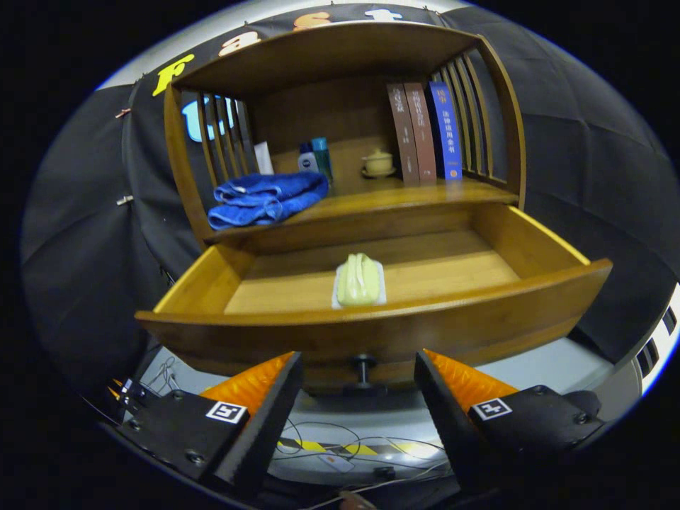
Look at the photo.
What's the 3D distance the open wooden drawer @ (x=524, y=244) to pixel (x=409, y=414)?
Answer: ~0.328m
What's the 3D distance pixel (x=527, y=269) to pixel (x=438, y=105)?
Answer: ~0.392m
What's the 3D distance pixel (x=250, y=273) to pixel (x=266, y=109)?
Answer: ~0.529m
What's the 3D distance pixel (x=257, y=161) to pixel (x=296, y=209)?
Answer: ~0.312m
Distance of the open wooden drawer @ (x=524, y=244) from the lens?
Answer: ~0.262m
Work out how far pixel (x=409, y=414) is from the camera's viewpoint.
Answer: ~0.236m
